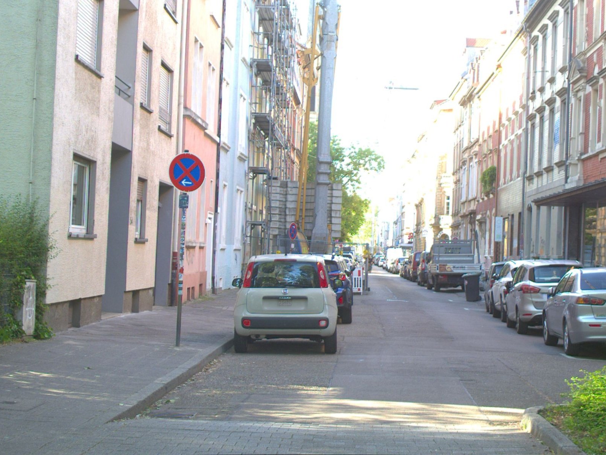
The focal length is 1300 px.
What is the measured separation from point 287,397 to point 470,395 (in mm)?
2177

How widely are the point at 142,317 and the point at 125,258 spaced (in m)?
1.21

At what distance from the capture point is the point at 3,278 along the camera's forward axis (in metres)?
16.3

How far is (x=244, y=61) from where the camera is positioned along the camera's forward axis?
44.5m

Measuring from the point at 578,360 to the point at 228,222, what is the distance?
21324 mm

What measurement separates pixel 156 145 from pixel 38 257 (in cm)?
945

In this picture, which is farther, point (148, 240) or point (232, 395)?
point (148, 240)

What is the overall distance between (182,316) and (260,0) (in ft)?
76.1

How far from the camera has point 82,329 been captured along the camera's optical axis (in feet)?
69.5

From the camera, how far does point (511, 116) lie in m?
70.8

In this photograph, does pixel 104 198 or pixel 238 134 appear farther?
pixel 238 134

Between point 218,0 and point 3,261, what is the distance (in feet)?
65.9

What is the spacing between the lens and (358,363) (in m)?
18.7

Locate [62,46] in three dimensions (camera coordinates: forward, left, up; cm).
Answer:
(1901, 353, 264)

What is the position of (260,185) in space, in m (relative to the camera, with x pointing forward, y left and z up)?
(52.85, 1.74, 1.67)

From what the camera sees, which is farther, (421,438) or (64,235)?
(64,235)

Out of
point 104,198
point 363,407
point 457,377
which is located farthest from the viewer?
point 104,198

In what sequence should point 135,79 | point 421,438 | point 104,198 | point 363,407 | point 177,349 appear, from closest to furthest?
point 421,438, point 363,407, point 177,349, point 104,198, point 135,79

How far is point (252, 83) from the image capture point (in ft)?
151

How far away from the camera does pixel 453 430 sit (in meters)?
11.7

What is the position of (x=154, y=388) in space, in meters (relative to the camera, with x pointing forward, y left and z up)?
(13.86, 1.59, -1.70)

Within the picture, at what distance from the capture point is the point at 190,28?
3196 cm

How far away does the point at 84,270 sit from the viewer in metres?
20.7
